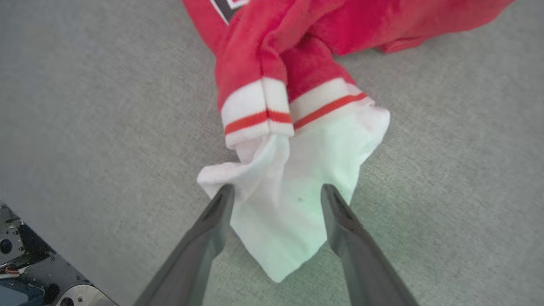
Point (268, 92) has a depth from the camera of 3 in.
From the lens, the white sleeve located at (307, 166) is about 4 in away.
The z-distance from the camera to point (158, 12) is 6 in.
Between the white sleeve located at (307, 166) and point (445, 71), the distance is 4 in.
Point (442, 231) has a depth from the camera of 5 in.
